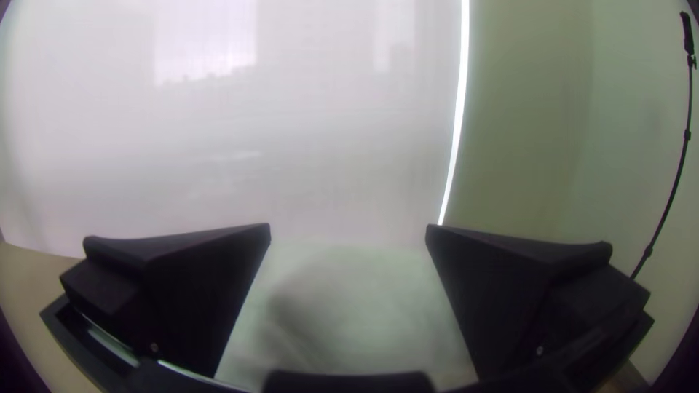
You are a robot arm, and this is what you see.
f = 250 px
The spot at (367, 22) has a depth from the camera of 0.409 m.
The spot at (236, 255) has a depth from the camera of 0.075 m.
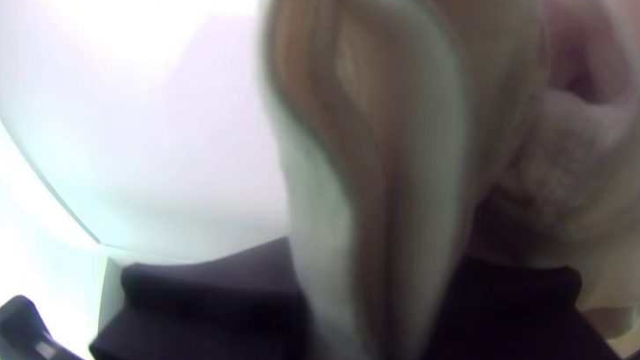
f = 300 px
The spot at (217, 11) has a depth from the camera of 0.375 m.
The spot at (184, 7) has a depth from the camera of 0.364 m.
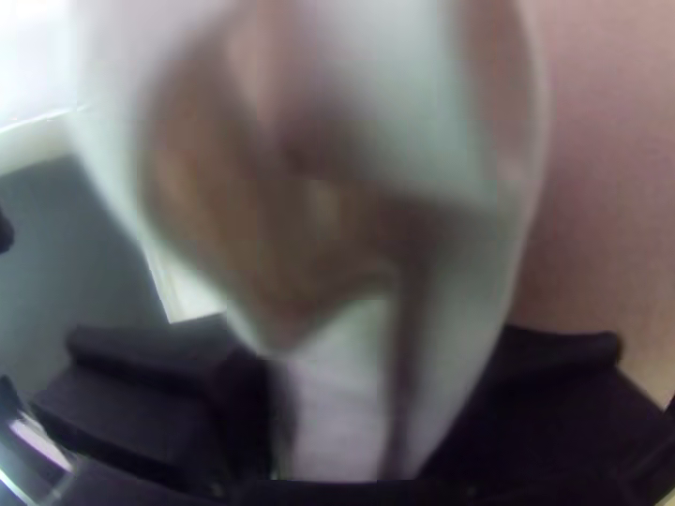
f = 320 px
The spot at (573, 275) has a depth from the camera of 0.076 m.
The spot at (545, 61) has a depth from the camera of 0.064 m.
